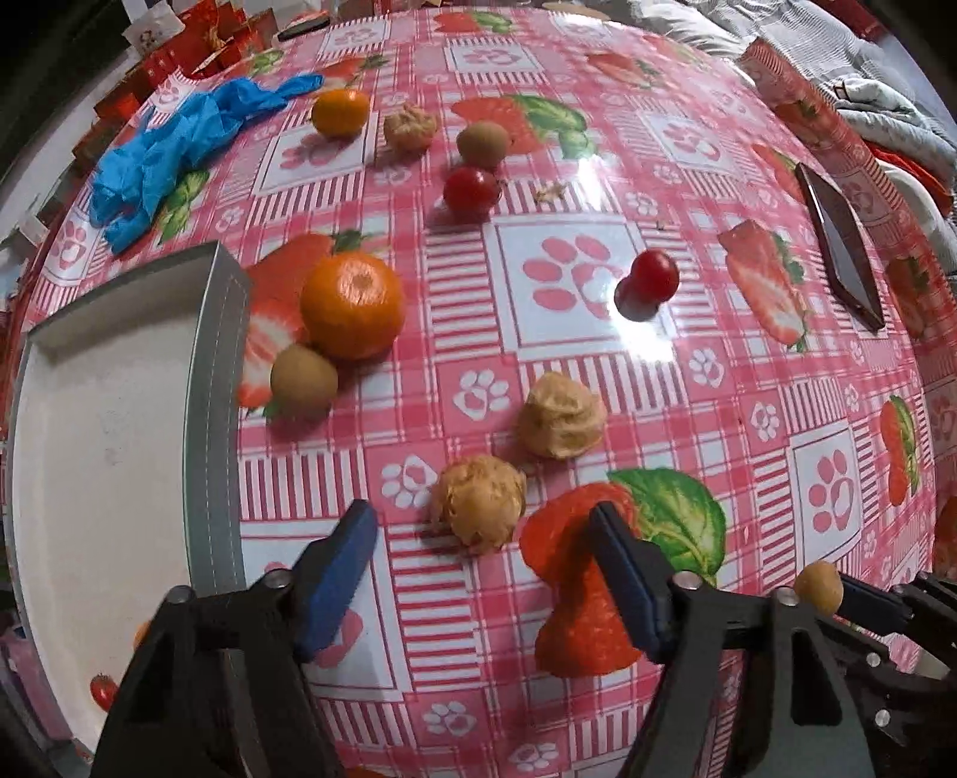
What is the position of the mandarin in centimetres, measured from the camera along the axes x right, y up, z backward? (-4.2, 3.3, -11.0)
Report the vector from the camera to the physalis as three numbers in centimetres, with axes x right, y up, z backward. (-0.1, -2.9, -10.3)
